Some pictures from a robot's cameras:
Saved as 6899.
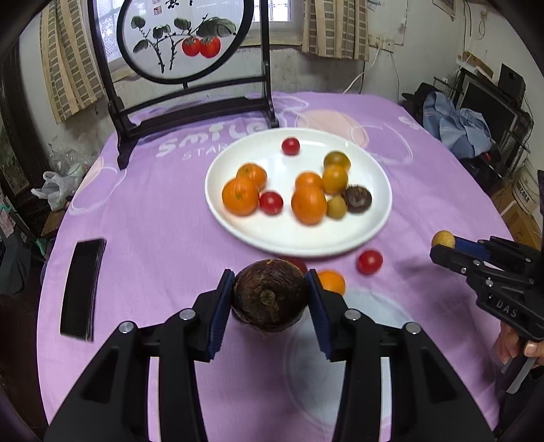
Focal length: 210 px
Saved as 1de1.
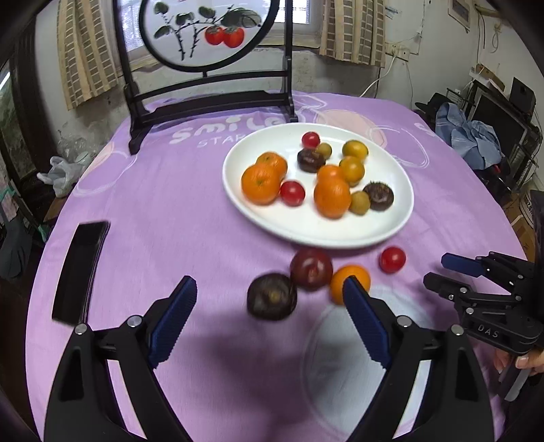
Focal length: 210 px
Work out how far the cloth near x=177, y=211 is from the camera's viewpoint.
I'd estimate 25.0 centimetres.
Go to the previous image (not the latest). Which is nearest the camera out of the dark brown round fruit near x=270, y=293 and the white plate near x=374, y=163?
The dark brown round fruit, by the look of it.
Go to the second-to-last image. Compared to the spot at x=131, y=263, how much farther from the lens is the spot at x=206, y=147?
Approximately 13.0 centimetres.
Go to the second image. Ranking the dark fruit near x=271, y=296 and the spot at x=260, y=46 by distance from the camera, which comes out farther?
That's the spot at x=260, y=46.
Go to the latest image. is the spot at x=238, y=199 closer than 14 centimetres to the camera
No.
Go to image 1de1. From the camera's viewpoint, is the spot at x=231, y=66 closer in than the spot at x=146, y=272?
No.
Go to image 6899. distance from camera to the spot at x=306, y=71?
The depth is 86.2 centimetres.
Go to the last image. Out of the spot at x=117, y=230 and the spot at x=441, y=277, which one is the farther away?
The spot at x=117, y=230 is the farther one.
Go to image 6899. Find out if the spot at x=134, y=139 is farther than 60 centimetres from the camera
No.
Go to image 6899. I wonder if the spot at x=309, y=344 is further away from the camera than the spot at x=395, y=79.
No.
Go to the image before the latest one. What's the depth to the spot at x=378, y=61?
79.5 centimetres, roughly.
